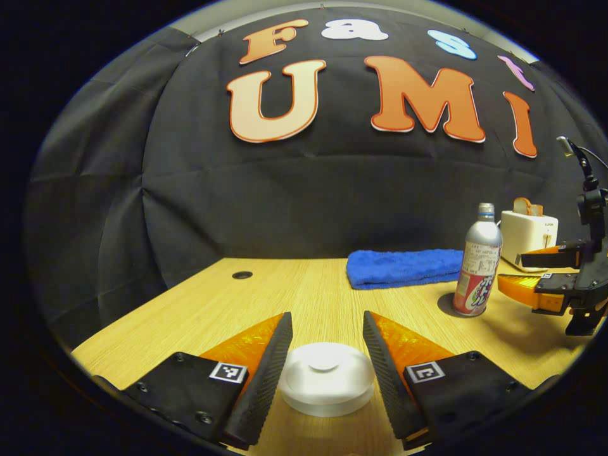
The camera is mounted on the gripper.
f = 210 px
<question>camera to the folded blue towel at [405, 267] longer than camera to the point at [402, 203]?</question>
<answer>no</answer>
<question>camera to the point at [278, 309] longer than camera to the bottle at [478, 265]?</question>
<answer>yes</answer>
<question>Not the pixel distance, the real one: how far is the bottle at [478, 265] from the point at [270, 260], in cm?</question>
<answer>56.6 centimeters</answer>
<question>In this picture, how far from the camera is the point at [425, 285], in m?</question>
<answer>0.364 meters</answer>
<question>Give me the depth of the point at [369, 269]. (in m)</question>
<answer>0.435 meters</answer>
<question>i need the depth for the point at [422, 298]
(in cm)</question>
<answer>31.3 centimeters</answer>
